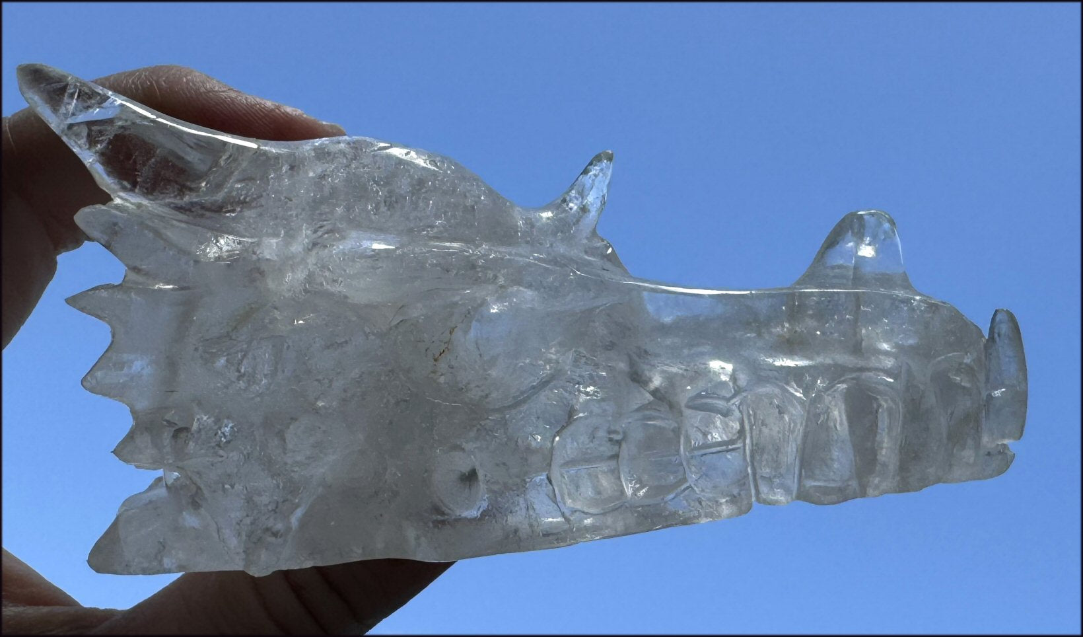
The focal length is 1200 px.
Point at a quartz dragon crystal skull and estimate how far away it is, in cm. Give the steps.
Pixel: (481, 361)
Endpoints: (72, 300), (1019, 421)
Size in the image = sqrt((1019 - 72)**2 + (421 - 300)**2) = 955 px
True size ~ 13.0 cm
Depth = focal length * true size / size in the image = 1200 * 13.0 / 955 = 16.3 cm
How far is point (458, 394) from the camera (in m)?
0.16
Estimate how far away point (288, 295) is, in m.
0.16
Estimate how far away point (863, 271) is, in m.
0.17
